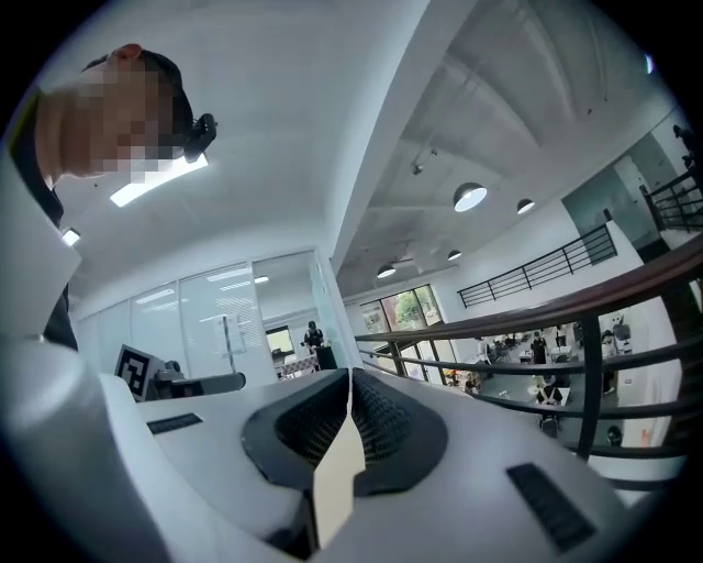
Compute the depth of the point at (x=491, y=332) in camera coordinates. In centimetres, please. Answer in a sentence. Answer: The camera is separated from the point at (x=491, y=332) by 53.5 centimetres.
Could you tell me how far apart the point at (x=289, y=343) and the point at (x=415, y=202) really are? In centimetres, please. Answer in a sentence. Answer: The segment joining the point at (x=289, y=343) and the point at (x=415, y=202) has a length of 503.0 centimetres.
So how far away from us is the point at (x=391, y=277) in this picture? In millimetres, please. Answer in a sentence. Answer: The estimated depth of the point at (x=391, y=277) from the camera is 5477 millimetres.
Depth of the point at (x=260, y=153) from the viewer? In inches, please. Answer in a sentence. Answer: The camera is separated from the point at (x=260, y=153) by 66.7 inches.
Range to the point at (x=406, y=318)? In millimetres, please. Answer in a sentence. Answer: The distance between the lens and the point at (x=406, y=318) is 6019 millimetres.
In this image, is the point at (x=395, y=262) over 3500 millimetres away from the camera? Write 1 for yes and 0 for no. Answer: 1
